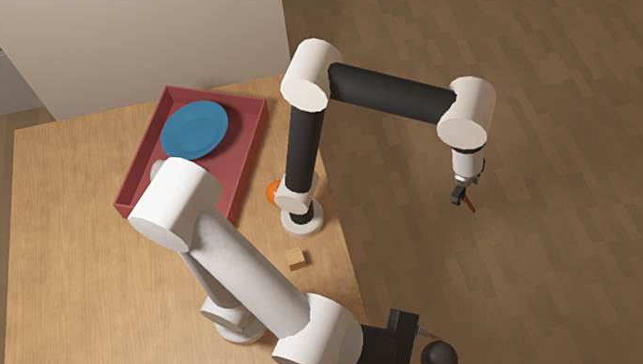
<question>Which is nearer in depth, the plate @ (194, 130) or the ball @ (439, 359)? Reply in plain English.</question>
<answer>The plate @ (194, 130) and the ball @ (439, 359) differ in depth, and the closer of them is the ball.</answer>
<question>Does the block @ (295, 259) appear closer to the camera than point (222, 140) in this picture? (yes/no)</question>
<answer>Yes</answer>
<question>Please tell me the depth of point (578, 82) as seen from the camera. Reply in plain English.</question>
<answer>From the viewpoint of this photo, point (578, 82) is 2.60 m away.</answer>
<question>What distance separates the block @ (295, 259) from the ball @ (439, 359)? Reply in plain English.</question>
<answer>The block @ (295, 259) and the ball @ (439, 359) are 0.52 m apart.</answer>
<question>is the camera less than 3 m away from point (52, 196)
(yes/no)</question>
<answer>Yes</answer>
